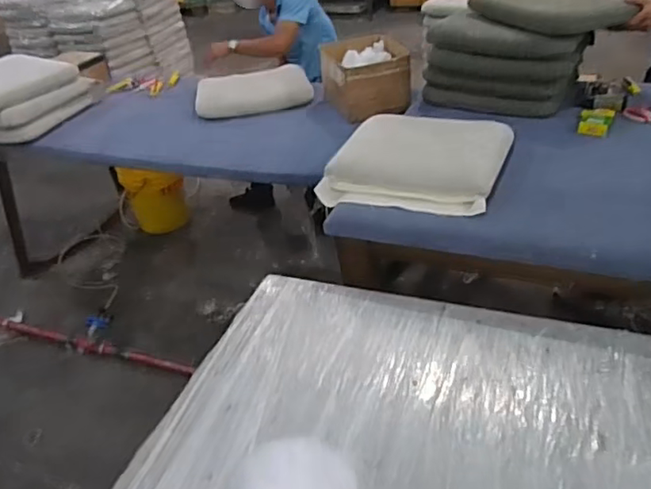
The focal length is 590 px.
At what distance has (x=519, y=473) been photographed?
0.999 metres

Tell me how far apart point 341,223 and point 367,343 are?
339 mm

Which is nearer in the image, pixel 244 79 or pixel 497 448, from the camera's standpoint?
pixel 497 448

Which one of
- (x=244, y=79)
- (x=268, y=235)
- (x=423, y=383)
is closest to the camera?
(x=423, y=383)

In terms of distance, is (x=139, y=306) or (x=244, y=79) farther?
(x=139, y=306)

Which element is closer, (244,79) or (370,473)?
(370,473)

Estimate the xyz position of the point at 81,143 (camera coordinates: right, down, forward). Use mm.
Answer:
(-879, -364, 2111)

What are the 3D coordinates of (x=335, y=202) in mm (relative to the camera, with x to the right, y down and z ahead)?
(25, -111, 1534)

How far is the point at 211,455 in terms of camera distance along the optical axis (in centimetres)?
108.7

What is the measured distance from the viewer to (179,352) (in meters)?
2.348

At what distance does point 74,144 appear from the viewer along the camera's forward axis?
2098 millimetres

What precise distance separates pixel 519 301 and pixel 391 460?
52.73 inches

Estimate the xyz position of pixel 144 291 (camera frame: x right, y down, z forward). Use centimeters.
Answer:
(-78.2, 20.4, 253.7)

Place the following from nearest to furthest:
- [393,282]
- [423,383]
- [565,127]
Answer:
[423,383], [565,127], [393,282]

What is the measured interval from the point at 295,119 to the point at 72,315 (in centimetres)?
124.9

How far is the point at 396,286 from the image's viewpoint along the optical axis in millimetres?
2351

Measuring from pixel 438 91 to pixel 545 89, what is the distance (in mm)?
330

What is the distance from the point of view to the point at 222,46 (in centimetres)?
249.3

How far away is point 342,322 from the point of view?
1349 millimetres

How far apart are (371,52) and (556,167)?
31.92 inches

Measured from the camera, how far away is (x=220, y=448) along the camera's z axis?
109.7 centimetres

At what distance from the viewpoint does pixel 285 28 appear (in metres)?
2.578

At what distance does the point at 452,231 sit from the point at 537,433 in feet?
1.687
